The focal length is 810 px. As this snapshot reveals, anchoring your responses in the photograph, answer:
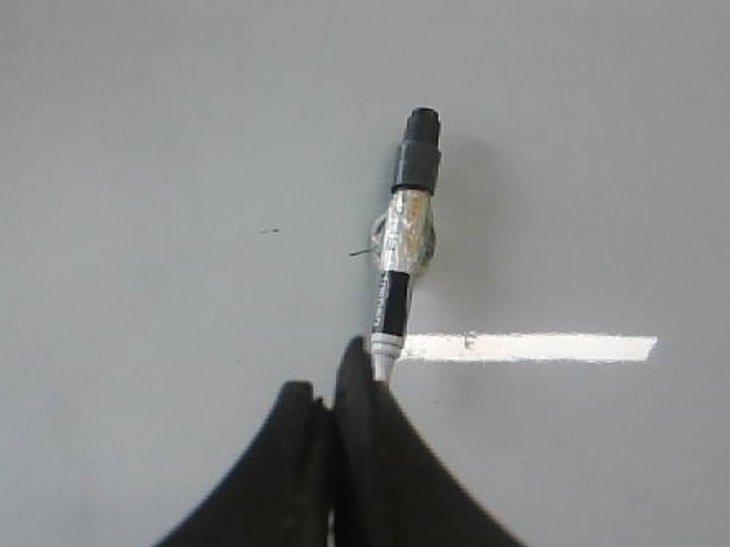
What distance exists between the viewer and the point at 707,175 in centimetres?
39.5

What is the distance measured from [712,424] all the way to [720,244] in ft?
0.274

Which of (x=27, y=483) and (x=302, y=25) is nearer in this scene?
(x=27, y=483)

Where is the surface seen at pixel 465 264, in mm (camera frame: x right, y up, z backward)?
(47, 4, -383)

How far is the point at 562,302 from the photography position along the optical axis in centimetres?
38.1

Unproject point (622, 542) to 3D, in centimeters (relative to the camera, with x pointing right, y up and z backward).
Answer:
(11.2, -11.8, -36.3)

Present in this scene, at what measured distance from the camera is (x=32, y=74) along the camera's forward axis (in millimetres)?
390

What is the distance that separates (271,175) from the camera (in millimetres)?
387

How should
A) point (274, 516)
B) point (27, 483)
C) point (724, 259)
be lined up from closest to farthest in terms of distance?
point (274, 516), point (27, 483), point (724, 259)

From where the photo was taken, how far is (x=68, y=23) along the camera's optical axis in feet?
1.299

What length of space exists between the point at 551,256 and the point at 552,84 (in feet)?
0.283

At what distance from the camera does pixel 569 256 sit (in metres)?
0.385

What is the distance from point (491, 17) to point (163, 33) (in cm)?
16.4

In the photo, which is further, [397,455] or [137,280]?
[137,280]

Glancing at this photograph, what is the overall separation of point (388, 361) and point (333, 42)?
0.164 m

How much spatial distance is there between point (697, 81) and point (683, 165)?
0.146 ft

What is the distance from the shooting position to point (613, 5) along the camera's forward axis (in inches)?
16.10

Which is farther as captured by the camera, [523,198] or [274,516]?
[523,198]

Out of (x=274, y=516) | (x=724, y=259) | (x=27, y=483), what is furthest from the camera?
(x=724, y=259)

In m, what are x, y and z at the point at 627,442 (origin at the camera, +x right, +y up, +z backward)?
(0.117, -0.076, -0.371)

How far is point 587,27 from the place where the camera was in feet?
1.333

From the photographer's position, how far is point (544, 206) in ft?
1.278

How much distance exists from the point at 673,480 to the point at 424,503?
31.8 centimetres
